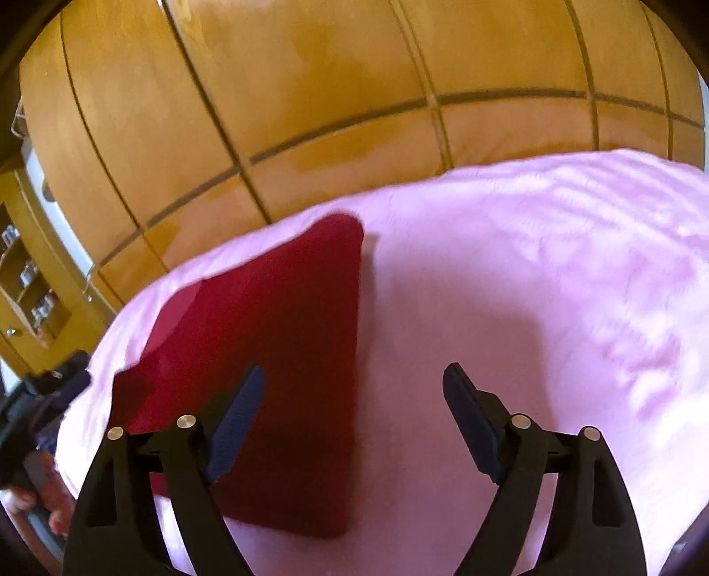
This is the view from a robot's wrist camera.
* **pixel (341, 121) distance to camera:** 43cm
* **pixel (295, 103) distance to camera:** 41cm
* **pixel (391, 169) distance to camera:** 49cm
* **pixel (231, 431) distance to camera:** 8cm
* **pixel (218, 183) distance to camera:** 51cm
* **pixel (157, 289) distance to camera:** 50cm
